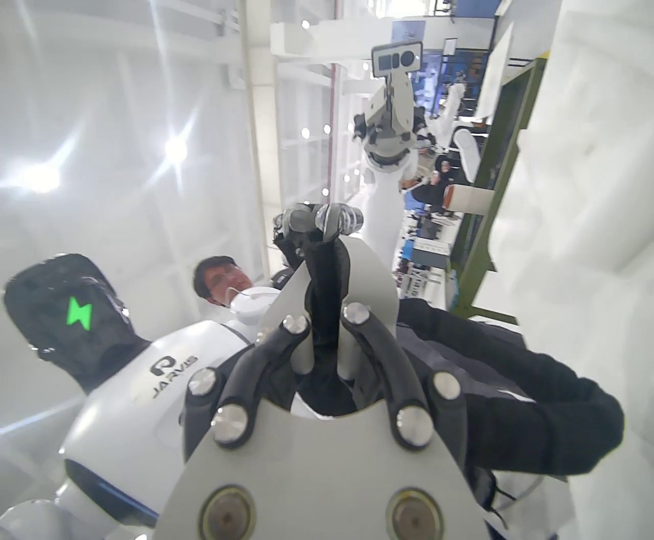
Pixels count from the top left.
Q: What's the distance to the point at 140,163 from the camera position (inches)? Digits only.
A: 122.9
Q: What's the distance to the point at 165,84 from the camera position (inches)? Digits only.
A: 123.5
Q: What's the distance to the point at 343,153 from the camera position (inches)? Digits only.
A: 244.3
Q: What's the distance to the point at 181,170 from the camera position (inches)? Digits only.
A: 141.0
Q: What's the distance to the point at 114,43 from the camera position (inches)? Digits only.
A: 100.3
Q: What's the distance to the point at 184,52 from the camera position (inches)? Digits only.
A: 126.9
